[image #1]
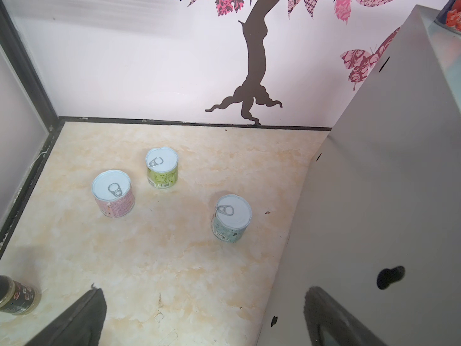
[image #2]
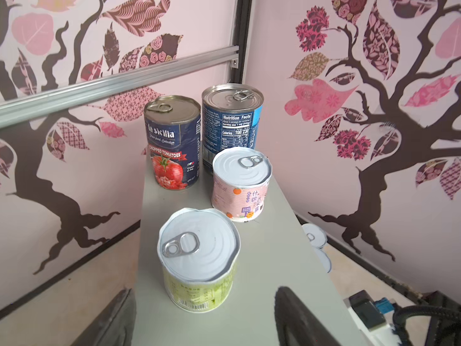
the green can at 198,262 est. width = 0.064 m.
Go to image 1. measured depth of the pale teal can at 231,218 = 0.414 m.
